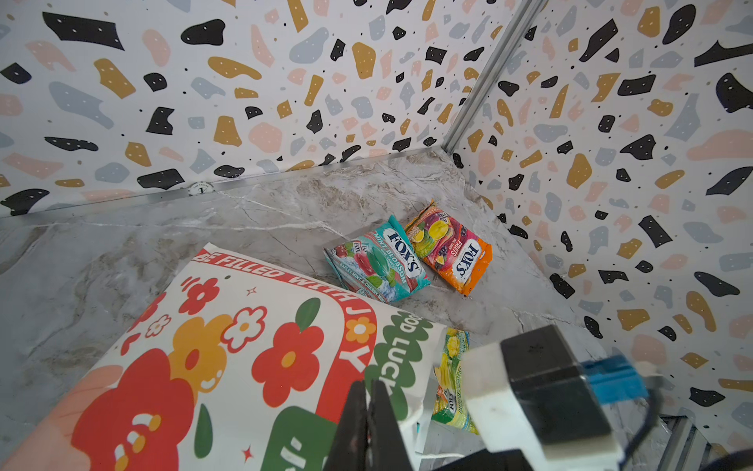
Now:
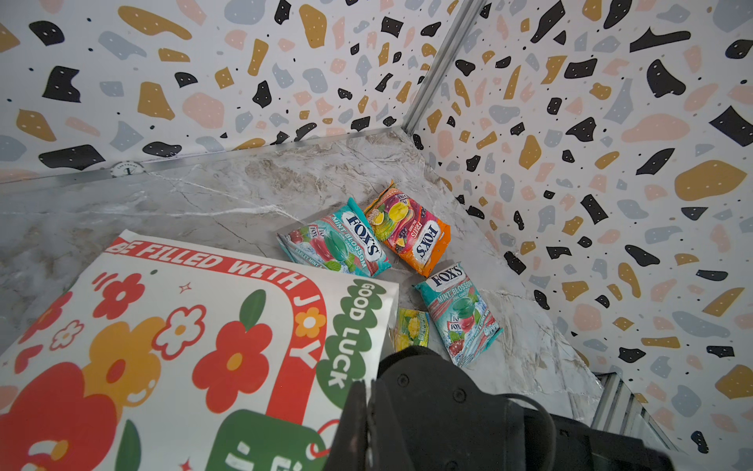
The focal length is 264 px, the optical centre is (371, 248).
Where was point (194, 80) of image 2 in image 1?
[260, 112]
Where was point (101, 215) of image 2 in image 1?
[180, 228]
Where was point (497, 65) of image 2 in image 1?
[542, 85]
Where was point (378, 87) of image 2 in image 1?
[420, 110]
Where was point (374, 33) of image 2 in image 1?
[418, 62]
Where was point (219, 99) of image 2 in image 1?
[279, 127]
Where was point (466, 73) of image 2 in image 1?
[509, 94]
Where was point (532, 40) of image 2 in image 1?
[581, 59]
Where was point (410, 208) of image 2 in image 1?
[450, 226]
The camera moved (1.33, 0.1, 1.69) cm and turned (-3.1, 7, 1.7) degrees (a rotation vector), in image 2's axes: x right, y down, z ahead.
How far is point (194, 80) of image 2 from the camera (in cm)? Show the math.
Match in image 1: (260, 112)
Lens distortion: small, but non-square pixels can throw off triangulation
Depth by eye ≈ 37.3 cm
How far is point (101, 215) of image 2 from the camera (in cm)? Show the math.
Match in image 1: (180, 228)
Lens distortion: small
Without the rotation = (180, 228) rotated by (3.1, -7, -1.7) degrees = (124, 217)
Parallax in x = 124 - 101 = 23 px
Pixels from centre = 124 - 371 = -247 px
Depth = (focal length · move right - pixels from centre · move ahead) / parallax = (264 · 1.33 - (-247) · 1.69) / 23 = (351.12 - (-417.43)) / 23 = 768.55 / 23 = 33.4 cm
